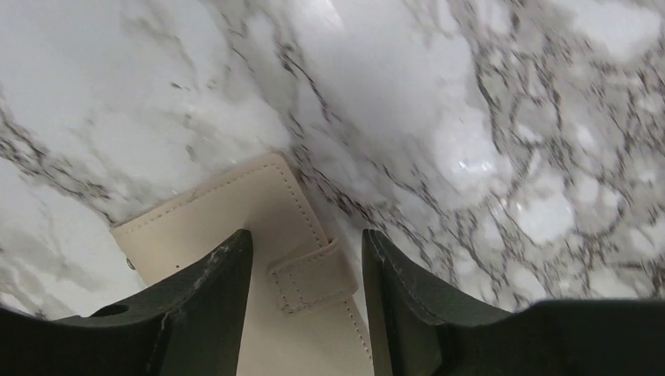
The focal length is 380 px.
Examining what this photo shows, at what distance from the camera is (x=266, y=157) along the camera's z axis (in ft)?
0.477

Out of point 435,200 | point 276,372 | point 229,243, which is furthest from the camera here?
point 276,372

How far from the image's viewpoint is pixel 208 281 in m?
0.091

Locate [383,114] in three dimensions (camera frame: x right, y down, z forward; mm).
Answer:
(19, -27, 139)

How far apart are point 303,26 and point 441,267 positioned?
0.107 meters

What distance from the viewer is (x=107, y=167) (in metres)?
0.150

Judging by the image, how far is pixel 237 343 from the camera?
0.376 feet

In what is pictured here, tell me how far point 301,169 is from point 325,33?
50 millimetres

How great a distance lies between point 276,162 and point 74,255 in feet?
0.332

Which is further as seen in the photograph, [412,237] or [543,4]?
[412,237]

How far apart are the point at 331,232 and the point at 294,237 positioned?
0.015m

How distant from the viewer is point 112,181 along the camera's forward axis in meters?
0.152

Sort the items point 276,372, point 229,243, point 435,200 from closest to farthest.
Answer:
1. point 229,243
2. point 435,200
3. point 276,372

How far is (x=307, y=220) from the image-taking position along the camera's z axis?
0.496ft

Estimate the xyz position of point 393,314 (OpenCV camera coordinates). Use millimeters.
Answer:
(14, 29, 87)

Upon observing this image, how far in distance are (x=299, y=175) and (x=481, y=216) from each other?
0.240 feet

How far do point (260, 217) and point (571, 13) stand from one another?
0.430ft

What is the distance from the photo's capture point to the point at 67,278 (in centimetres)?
16.8

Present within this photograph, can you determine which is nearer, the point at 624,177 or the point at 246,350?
the point at 624,177

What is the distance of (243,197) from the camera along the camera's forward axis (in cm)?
15.0

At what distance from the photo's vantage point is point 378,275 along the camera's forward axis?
0.108 metres

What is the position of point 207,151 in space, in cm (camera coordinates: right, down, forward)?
(-4.8, -1.4, 14.6)
